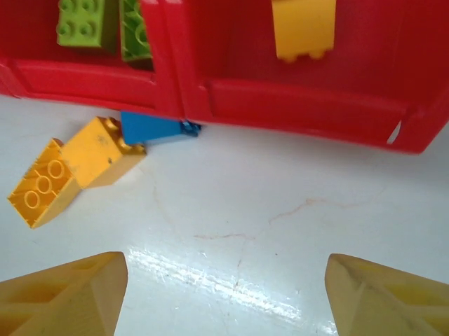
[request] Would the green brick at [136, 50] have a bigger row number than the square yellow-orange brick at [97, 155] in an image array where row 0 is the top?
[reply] no
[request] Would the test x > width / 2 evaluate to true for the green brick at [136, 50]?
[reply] no
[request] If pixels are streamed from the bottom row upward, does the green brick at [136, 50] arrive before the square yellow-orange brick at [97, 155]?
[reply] no
